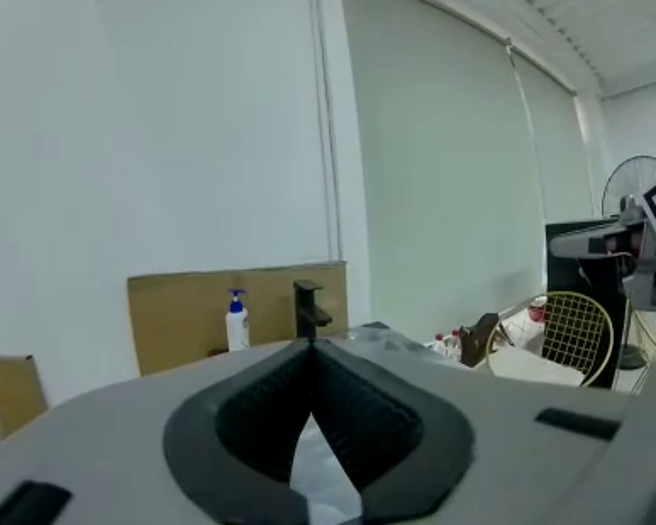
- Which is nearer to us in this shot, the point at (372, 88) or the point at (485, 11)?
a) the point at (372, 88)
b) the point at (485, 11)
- a
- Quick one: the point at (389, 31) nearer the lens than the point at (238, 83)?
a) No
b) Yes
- a
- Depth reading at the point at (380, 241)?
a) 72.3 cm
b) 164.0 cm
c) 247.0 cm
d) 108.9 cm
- d
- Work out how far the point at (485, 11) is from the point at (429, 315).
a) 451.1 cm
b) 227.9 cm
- b
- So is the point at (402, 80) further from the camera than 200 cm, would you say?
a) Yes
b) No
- b
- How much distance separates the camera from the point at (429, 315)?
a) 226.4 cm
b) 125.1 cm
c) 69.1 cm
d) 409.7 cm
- b
